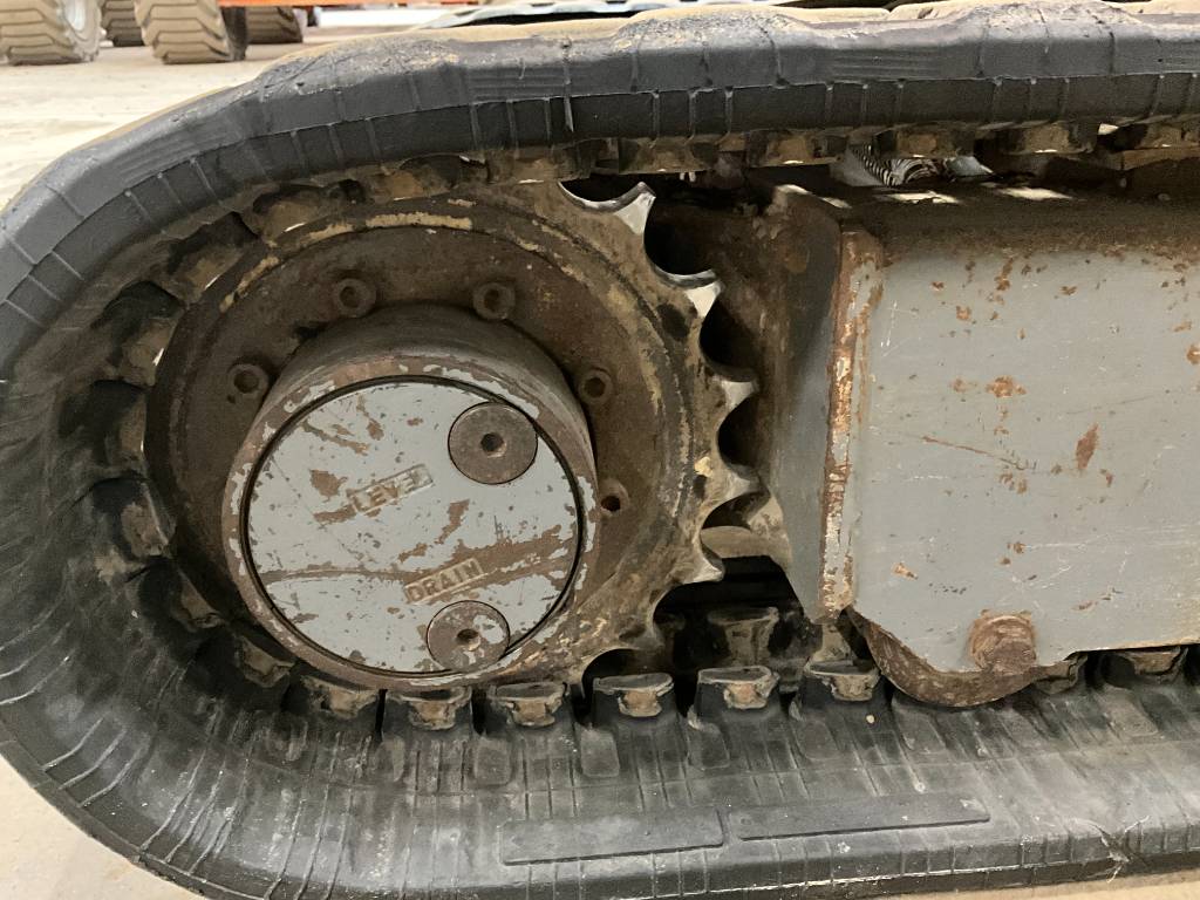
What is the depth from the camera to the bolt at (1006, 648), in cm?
43.4
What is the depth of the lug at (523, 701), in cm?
46.8
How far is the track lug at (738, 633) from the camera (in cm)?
53.1
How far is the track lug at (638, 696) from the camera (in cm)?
47.3
